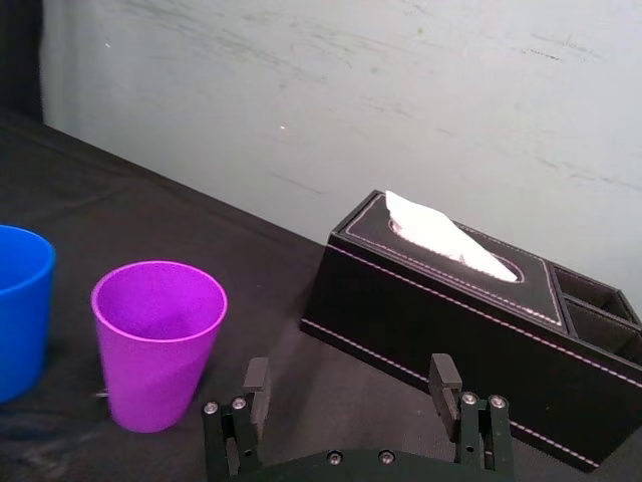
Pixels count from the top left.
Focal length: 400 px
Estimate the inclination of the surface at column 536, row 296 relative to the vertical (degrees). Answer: 89
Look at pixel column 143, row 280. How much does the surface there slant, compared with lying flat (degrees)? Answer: 85
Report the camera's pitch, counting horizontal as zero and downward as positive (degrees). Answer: 28
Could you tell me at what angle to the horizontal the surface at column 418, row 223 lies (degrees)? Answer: 33
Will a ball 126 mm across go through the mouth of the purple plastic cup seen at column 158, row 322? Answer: No
